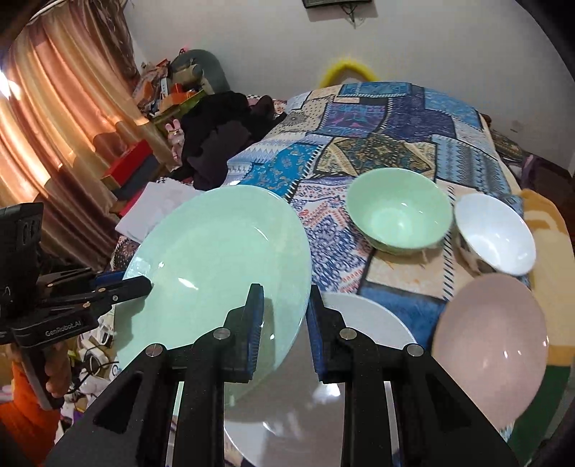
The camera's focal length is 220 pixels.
The green bowl at pixel (399, 216) appears at a camera distance of 291 mm.
The distance between the lens and pixel (455, 223) is 253 mm.
Seen from the camera, the white plate at pixel (374, 323) lies at a depth of 188 mm.
Comparing the large mint green plate at pixel (216, 273) and the cluttered shelf at pixel (165, 93), the more distant object is the cluttered shelf.
The camera's distance to pixel (105, 206) is greater than its distance to pixel (408, 199) by 964 mm.
Between the cluttered shelf at pixel (165, 93) and the green bowl at pixel (399, 216), the distance is 1738 mm.
The distance between the lens and pixel (213, 198) is 180 mm.
